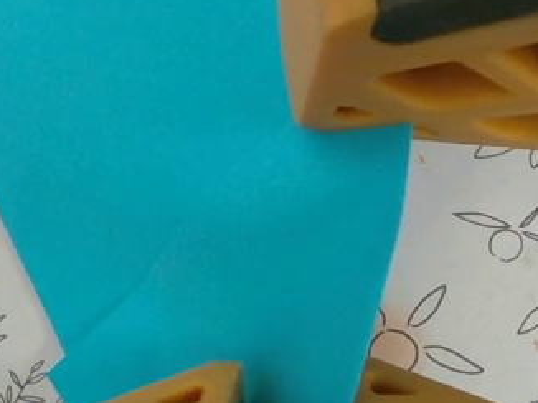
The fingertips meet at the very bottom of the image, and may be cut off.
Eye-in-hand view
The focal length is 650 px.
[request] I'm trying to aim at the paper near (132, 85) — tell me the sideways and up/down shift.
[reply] 32 mm to the left, 25 mm up
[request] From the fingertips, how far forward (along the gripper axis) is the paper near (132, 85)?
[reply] Roughly 61 mm
